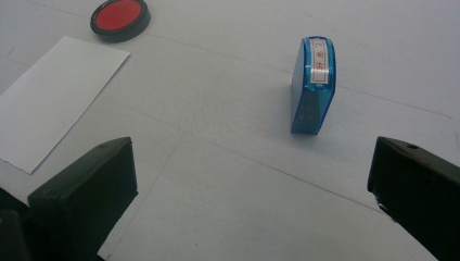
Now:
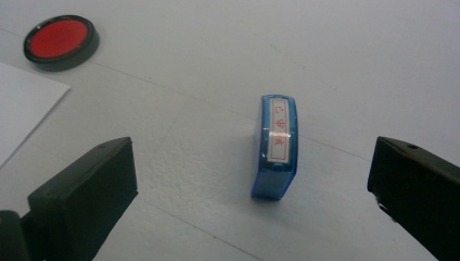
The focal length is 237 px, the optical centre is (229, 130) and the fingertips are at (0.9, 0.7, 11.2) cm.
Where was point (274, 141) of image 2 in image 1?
[315, 67]
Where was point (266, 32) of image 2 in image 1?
[298, 1]
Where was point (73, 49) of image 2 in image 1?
[130, 23]
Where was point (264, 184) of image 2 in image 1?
[304, 112]
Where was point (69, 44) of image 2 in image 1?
[128, 18]
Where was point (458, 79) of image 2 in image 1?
out of view
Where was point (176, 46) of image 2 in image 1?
[217, 17]
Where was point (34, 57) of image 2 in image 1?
[99, 29]
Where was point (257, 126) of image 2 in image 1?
[299, 67]
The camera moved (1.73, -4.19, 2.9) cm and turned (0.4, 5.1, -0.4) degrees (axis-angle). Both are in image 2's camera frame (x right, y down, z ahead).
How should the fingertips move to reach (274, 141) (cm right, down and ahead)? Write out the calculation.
Same point in image 1: (315, 67)
Lens distortion: small
Without the rotation = (315, 67) rotated by (-0.4, -5.1, 0.4) degrees = (292, 71)
Shift in y = 71 - 141 = -70 px
Pixels from centre = 71 - 130 = -59 px
Depth = (focal length * move down - pixels from centre * move ahead) / shift = (237 * (-4.19) - (-59) * 2.9) / (-70) = (-993.03 - (-171.1)) / (-70) = -821.93 / (-70) = 11.7 cm
Right of the camera = (x - centre x) * depth / focal length = (274 - 229) * 11.7 / 237 = 2.2 cm
Down from the camera = (y - centre y) * depth / focal length = (141 - 130) * 11.7 / 237 = 0.5 cm
Offset = (right, down, depth) - fingertips = (2.2, 0.5, 11.7) - (0.9, 0.7, 11.2) = (1.3, -0.2, 0.5) cm
If I closed now, would that point be between the fingertips? yes
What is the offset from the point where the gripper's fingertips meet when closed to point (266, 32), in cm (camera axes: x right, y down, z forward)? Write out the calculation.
Same point in image 1: (298, 1)
Lens distortion: small
Without the rotation = (298, 1) rotated by (-0.4, -5.1, 0.4) degrees = (276, 6)
Shift in y = 6 - 32 = -26 px
Pixels from centre = 6 - 130 = -124 px
Depth = (focal length * move down - pixels from centre * move ahead) / shift = (237 * (-4.19) - (-124) * 2.9) / (-26) = (-993.03 - (-359.6)) / (-26) = -633.43 / (-26) = 24.4 cm
Right of the camera = (x - centre x) * depth / focal length = (266 - 229) * 24.4 / 237 = 3.8 cm
Down from the camera = (y - centre y) * depth / focal length = (32 - 130) * 24.4 / 237 = -10.1 cm
Offset = (right, down, depth) - fingertips = (3.8, -10.1, 24.4) - (0.9, 0.7, 11.2) = (2.9, -10.8, 13.2) cm
If I closed now, would that point be between the fingertips? no
